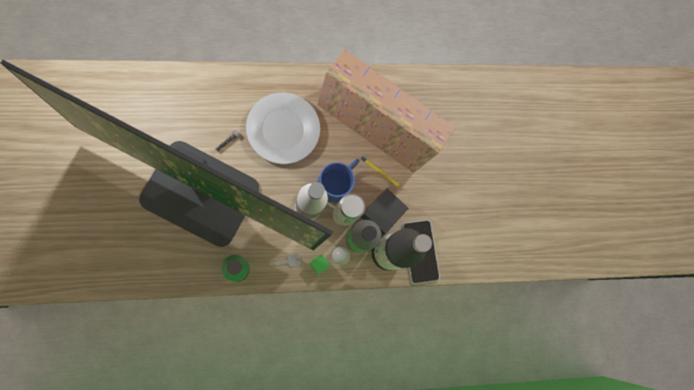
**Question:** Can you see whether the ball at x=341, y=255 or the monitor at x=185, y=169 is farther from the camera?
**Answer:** The ball sits farther back.

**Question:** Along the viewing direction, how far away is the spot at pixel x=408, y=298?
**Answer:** The camera is 1.99 m from the spot at pixel x=408, y=298.

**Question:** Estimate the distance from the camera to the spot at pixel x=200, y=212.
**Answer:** Approximately 1.24 m.

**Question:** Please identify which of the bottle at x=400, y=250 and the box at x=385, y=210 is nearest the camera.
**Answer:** It looks like the bottle is nearer.

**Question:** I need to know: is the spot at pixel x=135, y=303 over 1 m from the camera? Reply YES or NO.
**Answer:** YES

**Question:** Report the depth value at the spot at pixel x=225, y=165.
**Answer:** Around 1.27 m.

